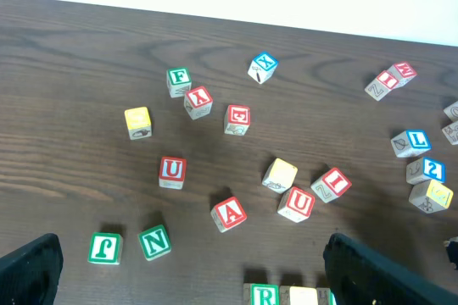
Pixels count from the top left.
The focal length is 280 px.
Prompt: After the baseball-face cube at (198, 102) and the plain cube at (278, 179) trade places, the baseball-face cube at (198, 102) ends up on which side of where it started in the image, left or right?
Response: right

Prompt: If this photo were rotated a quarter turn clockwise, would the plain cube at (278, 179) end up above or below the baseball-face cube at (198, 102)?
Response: below

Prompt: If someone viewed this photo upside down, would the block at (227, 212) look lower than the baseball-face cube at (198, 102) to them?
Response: no

